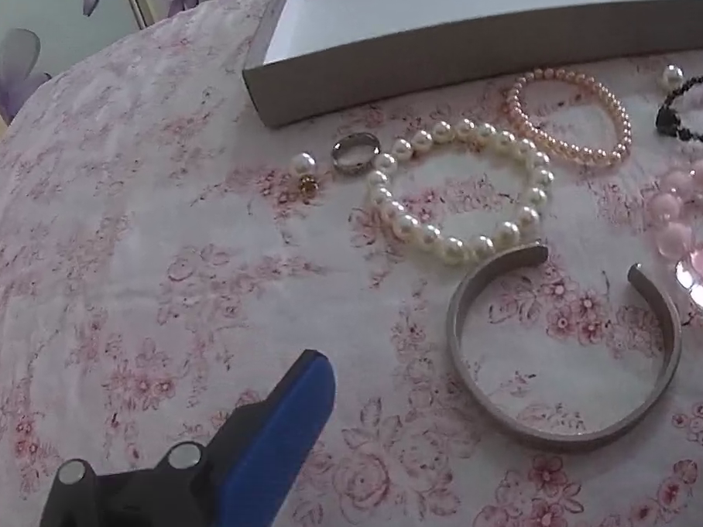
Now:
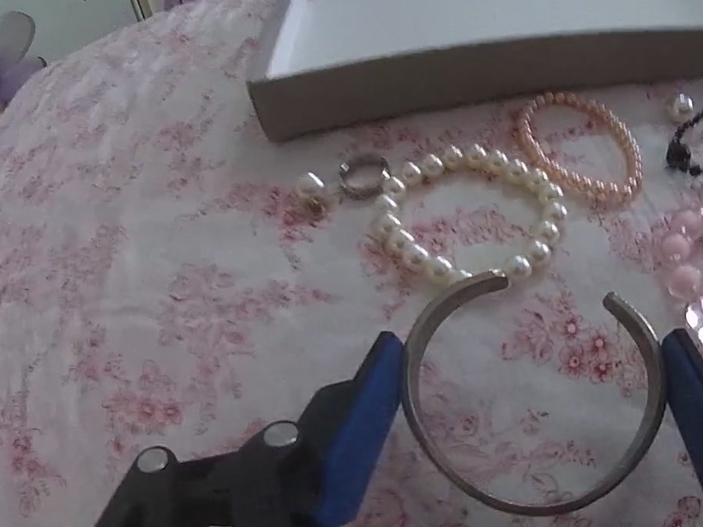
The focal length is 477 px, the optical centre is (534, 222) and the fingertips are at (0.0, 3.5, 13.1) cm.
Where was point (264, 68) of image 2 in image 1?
[260, 58]
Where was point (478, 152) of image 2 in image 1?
[466, 126]
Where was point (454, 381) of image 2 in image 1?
[439, 344]
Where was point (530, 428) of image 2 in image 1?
[517, 390]
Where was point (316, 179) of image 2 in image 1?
[309, 158]
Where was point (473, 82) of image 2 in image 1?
[462, 60]
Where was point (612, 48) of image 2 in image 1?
[598, 21]
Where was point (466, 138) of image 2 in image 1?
[456, 115]
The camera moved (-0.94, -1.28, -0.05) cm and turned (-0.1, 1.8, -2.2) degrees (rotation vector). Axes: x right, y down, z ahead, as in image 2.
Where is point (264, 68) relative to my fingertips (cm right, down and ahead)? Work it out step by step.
Match in image 1: (260, 58)
Lens distortion: too large to triangulate
Depth by eye ≈ 19.9 cm
Right of the camera ≈ -13.4 cm
Down from the camera ≈ -7.6 cm
Offset = (right, down, depth) − fingertips = (-13.4, -7.6, 19.9) − (0.0, 3.5, 13.1) = (-13.4, -11.1, 6.8) cm
Would closing now pinch that exact spot? no
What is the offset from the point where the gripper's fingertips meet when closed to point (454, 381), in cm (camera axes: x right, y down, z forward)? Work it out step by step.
Match in image 1: (439, 344)
Lens distortion: too large to triangulate
Depth by eye ≈ 13.6 cm
Right of the camera ≈ -2.4 cm
Down from the camera ≈ 4.8 cm
Offset = (right, down, depth) − fingertips = (-2.4, 4.8, 13.6) − (0.0, 3.5, 13.1) = (-2.4, 1.3, 0.5) cm
Would closing now pinch that exact spot? maybe
